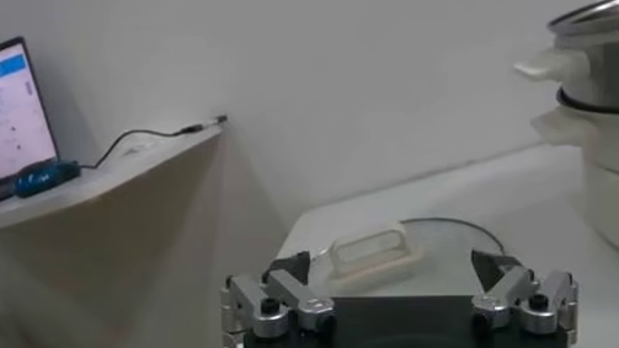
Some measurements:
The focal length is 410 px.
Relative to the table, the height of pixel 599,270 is 0 mm.
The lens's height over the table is 254 mm.
